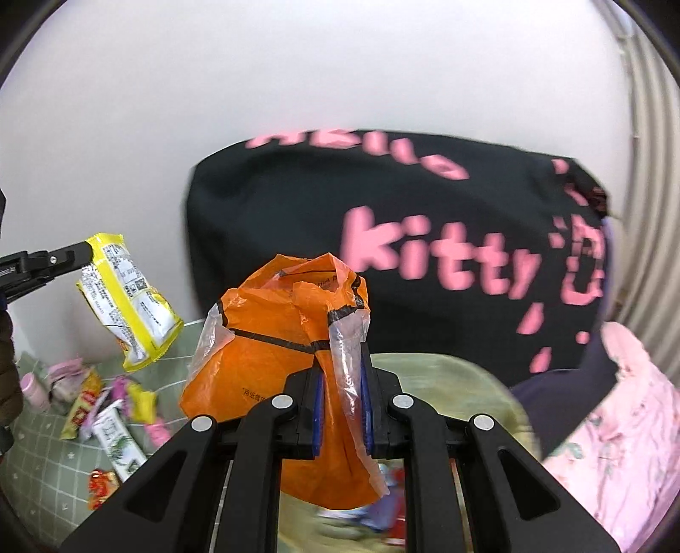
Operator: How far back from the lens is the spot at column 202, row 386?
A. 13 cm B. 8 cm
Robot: A.
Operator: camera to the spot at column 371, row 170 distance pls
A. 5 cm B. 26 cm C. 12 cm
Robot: B.
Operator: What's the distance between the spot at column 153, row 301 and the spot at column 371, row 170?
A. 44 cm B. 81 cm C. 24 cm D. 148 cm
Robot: C.
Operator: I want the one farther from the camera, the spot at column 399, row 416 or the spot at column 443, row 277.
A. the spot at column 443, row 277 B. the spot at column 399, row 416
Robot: A.
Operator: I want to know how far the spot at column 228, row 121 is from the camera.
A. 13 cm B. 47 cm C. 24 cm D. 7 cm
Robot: C.
